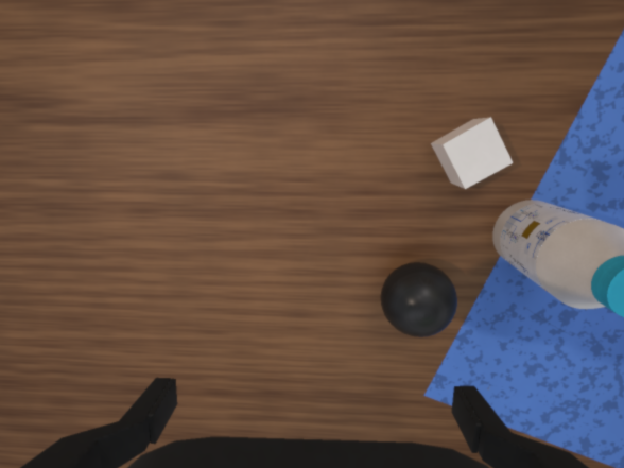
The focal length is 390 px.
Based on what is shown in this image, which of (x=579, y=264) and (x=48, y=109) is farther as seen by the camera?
(x=48, y=109)

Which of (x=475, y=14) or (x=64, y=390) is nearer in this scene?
(x=475, y=14)

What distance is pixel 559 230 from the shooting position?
0.768 feet

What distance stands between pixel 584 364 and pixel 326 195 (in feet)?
0.870

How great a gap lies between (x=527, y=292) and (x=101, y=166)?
1.199 ft

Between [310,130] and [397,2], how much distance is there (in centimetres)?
10.6

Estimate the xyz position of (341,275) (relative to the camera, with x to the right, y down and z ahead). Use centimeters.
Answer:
(2.5, 3.5, 32.9)

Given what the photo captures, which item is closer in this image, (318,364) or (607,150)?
(607,150)

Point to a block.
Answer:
[471, 152]

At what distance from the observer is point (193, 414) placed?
0.373 m

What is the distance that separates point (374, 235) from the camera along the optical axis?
0.318 metres

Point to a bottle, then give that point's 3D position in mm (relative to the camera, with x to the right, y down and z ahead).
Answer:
(575, 257), at (147, 13, 218)

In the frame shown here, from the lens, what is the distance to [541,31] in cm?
27.4

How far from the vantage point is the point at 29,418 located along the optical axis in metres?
0.387

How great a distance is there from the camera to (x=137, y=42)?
29.3 cm

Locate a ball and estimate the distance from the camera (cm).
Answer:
[418,299], 27.2 cm

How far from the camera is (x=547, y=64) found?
0.279 m

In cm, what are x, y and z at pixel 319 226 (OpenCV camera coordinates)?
(0.6, -0.6, 31.9)

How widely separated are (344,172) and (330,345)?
0.153 metres

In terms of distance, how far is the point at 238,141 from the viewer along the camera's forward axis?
306 mm
